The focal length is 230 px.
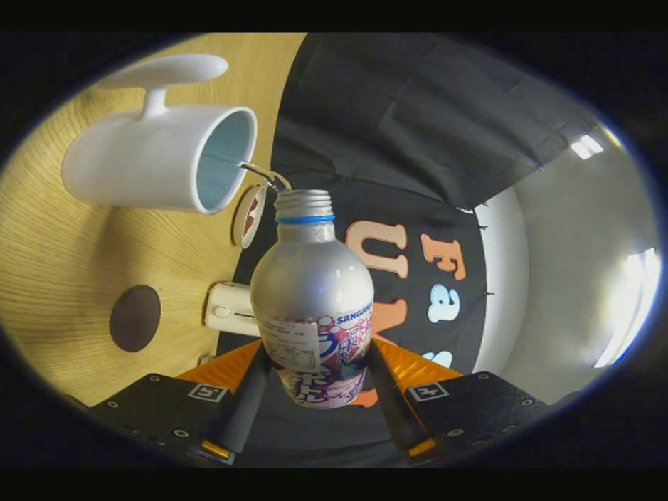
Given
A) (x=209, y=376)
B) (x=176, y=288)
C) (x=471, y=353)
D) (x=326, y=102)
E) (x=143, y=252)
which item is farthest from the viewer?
(x=471, y=353)

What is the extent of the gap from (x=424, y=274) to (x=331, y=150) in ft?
2.415

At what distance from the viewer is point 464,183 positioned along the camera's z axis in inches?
38.71

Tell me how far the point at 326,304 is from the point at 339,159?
39.26 inches

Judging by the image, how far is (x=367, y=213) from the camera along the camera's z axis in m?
1.034

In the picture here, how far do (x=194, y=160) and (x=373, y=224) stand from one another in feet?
3.183

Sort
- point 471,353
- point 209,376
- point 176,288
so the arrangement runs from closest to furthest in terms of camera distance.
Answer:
1. point 209,376
2. point 176,288
3. point 471,353

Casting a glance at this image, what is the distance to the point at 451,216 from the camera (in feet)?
3.746

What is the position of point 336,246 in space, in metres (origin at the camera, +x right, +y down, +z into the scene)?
(0.001, -0.002, 0.111)

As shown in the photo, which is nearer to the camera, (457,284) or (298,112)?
(298,112)

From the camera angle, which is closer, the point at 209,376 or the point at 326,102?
the point at 209,376

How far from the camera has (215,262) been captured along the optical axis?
460mm

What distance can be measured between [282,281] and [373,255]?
90.1 cm

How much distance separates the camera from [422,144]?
81.5 centimetres

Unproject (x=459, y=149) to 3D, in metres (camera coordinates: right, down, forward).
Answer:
(0.533, -0.485, 0.790)

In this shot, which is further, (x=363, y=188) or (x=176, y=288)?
(x=363, y=188)

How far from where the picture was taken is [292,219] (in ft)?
0.341

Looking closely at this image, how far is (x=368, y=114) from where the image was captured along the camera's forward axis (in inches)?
28.07

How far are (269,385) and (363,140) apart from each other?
1.127 meters

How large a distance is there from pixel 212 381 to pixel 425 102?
93.3 cm

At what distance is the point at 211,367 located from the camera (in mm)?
94

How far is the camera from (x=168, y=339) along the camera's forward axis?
0.875 ft

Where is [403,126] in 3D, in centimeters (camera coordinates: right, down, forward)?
(27.5, -54.0, 74.1)
